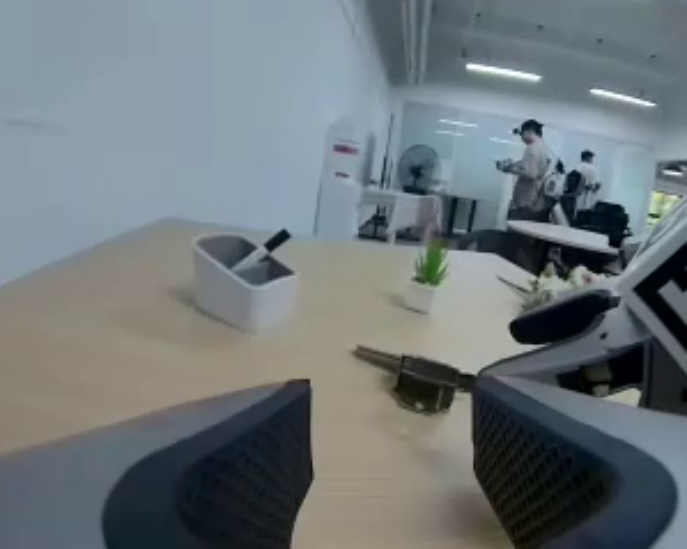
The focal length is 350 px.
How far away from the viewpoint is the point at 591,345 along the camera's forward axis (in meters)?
0.171

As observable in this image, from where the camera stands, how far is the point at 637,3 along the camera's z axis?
244.1cm

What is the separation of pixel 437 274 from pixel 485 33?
554.3 cm

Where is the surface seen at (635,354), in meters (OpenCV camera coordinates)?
(0.157, 0.052, 0.153)

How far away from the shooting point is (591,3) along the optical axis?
110.91 inches

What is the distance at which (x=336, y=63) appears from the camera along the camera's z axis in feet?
7.785

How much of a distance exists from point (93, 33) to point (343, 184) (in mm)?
2252

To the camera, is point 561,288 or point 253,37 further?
point 253,37

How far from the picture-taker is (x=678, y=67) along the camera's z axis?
322.1cm

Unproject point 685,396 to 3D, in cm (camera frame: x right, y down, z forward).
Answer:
(16.6, 7.1, 12.4)

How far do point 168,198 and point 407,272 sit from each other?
753mm

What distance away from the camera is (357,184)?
278.2 centimetres

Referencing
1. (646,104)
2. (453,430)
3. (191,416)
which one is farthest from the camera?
(646,104)

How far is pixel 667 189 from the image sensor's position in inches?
143.77

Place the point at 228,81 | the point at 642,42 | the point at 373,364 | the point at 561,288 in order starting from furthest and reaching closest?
1. the point at 642,42
2. the point at 228,81
3. the point at 561,288
4. the point at 373,364

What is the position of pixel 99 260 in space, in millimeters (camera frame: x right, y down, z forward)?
(-424, -10, 558)

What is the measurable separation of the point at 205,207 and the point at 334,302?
2.877 ft

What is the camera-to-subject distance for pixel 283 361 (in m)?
0.378

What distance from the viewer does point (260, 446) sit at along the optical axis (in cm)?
9.8

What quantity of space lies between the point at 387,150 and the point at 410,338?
15.875 ft

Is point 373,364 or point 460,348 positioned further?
point 460,348

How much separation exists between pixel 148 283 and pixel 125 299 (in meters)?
0.066

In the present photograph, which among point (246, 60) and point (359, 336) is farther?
point (246, 60)
